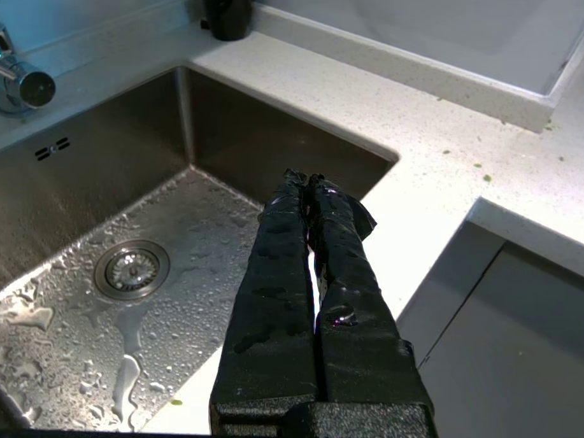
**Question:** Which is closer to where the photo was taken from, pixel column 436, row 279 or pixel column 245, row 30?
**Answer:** pixel column 436, row 279

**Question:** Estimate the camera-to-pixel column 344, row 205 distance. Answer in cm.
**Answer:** ~12.7 cm

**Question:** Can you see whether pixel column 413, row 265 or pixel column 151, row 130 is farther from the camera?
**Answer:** pixel column 151, row 130

